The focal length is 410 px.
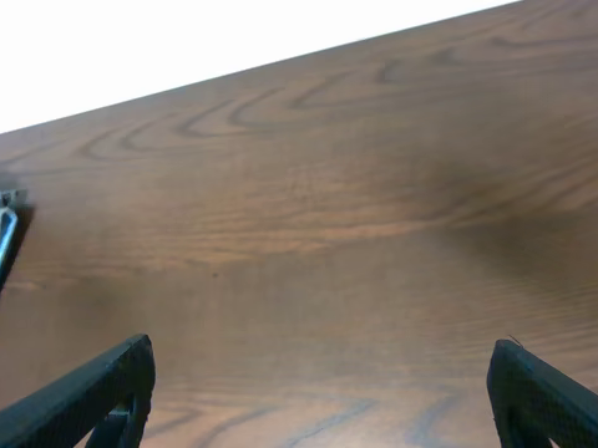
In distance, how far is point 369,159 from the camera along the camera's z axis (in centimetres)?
53.3

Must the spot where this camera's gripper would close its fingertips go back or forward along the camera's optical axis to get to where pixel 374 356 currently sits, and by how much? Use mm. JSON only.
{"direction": "forward", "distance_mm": 331}

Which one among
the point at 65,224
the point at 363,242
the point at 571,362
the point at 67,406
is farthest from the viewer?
the point at 65,224

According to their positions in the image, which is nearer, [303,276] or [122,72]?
[303,276]

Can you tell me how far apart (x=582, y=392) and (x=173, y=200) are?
1.948 feet

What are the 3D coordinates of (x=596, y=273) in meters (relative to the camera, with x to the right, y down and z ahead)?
(0.302, 0.050, 0.390)

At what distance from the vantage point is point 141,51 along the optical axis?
25.79 inches

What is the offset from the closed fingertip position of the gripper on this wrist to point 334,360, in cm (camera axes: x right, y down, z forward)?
(3.4, 11.4, 34.3)

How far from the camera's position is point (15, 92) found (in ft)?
2.455

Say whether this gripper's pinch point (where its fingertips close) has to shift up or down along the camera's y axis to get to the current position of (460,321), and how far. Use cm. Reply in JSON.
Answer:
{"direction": "down", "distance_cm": 6.8}

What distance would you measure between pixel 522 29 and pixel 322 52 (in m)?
0.294

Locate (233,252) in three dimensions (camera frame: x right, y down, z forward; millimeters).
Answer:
(-85, 37, 538)

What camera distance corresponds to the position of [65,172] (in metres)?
0.716

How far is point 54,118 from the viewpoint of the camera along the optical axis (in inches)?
31.44

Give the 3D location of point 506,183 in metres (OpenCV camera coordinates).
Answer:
(0.244, -0.047, 0.459)

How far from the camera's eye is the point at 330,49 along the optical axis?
64.2 cm

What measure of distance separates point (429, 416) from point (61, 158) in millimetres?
717

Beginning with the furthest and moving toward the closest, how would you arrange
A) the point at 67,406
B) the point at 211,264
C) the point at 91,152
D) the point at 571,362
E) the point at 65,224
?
1. the point at 91,152
2. the point at 65,224
3. the point at 211,264
4. the point at 571,362
5. the point at 67,406

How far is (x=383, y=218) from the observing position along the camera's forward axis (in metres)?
0.491

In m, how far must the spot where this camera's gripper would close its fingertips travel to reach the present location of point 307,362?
0.371

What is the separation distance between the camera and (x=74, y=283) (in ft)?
1.974

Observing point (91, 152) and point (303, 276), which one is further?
point (91, 152)

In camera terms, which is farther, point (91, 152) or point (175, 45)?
point (91, 152)

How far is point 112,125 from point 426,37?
1.800 ft

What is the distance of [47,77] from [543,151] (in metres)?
0.780

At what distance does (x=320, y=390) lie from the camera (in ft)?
1.408

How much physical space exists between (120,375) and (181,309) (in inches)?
18.30
